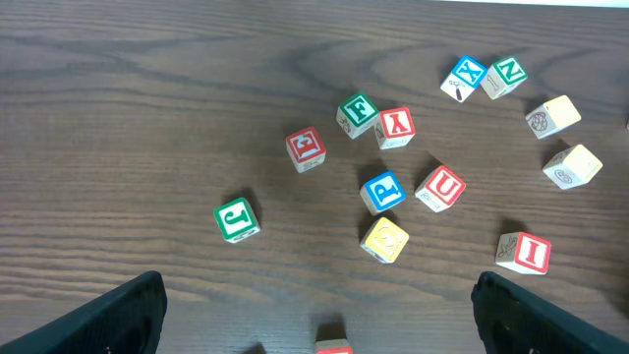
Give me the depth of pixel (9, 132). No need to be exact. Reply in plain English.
Its depth is about 33 centimetres.

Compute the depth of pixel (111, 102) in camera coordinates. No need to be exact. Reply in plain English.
Roughly 34 centimetres.

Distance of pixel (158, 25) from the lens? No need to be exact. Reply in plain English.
Estimated at 37 centimetres.

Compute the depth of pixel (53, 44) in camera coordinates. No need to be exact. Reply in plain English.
It's roughly 36 centimetres from the lens.

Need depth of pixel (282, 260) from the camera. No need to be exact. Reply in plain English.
I'd say 30 centimetres.

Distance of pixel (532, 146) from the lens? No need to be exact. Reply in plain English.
About 35 centimetres.

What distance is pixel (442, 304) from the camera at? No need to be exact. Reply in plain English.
Looks like 30 centimetres.

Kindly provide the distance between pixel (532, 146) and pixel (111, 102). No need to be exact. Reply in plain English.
They're about 46 centimetres apart.

